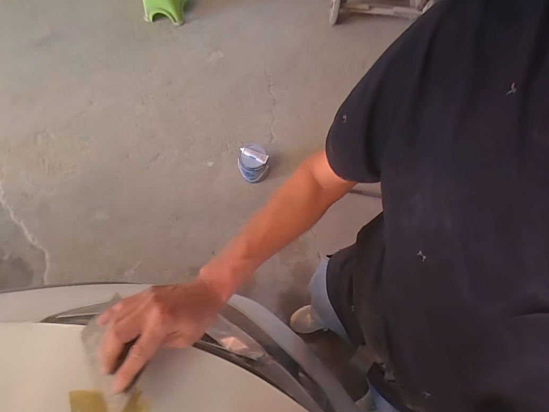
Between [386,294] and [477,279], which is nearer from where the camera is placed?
[477,279]

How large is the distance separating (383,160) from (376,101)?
6.2cm

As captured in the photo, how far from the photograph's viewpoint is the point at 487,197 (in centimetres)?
23.4

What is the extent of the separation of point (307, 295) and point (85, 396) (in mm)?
1279

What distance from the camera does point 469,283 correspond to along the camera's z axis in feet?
0.87

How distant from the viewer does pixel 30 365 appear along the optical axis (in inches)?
16.99

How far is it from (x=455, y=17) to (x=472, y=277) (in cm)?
21.0

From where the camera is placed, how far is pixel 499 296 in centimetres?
24.4

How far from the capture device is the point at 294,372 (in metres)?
0.70

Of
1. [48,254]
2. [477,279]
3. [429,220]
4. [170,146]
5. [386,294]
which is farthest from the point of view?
[170,146]

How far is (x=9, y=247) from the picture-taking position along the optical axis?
64.71 inches

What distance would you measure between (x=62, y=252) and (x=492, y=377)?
175.4 centimetres

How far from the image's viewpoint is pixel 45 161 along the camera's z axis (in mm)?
1815

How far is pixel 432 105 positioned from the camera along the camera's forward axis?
26.1cm

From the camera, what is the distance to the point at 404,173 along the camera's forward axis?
30.8cm

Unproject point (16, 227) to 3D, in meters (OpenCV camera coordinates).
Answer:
(-1.396, 0.116, 1.666)

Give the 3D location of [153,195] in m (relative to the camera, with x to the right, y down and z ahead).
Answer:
(-0.711, -0.064, 1.815)

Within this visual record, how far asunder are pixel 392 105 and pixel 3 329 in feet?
1.92

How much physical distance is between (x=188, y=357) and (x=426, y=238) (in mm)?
343

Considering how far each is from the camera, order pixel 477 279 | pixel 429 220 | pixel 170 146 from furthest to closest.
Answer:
pixel 170 146, pixel 429 220, pixel 477 279

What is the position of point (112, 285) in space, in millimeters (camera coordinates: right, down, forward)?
(-406, 201, 775)

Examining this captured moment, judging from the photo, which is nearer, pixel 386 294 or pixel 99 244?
pixel 386 294

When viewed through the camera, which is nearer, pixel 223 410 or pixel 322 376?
pixel 223 410
